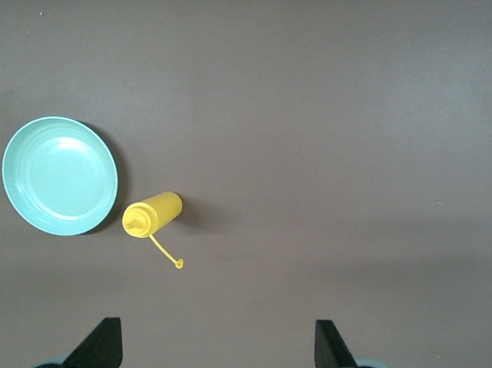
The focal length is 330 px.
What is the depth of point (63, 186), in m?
0.57
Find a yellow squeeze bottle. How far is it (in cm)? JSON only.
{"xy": [144, 217], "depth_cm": 42.4}
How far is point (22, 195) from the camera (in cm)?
56.9
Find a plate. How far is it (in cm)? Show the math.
Location: (58, 166)
Edge pixels: (16, 132), (103, 219)
Apparent size = √((103 - 16)² + (219 - 132)²) = 123 px
Physical size ≈ 20.0 cm
Distance from the camera = focal length · physical size / apparent size = 330 · 20.0 / 123 = 53.7 cm
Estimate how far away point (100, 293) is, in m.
0.61
